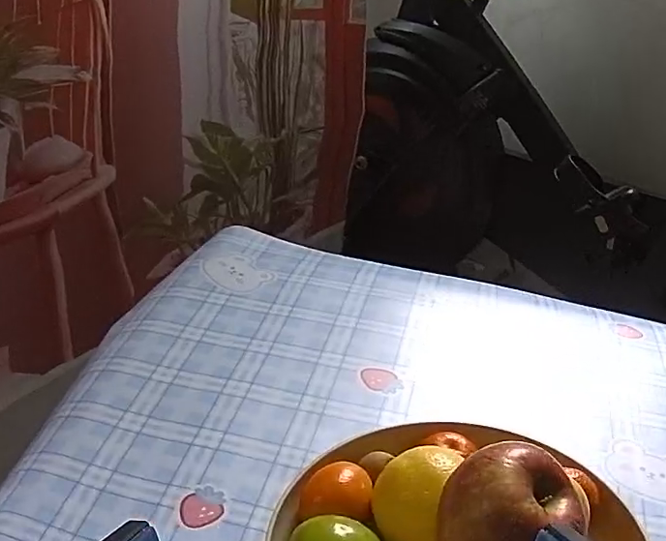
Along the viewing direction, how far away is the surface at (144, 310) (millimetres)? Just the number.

536

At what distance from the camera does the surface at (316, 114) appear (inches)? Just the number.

45.4

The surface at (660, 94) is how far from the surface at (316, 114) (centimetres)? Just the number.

67.1

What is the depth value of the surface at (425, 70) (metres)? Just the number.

1.222

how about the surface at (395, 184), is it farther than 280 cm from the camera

no

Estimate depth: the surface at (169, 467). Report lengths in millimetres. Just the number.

392

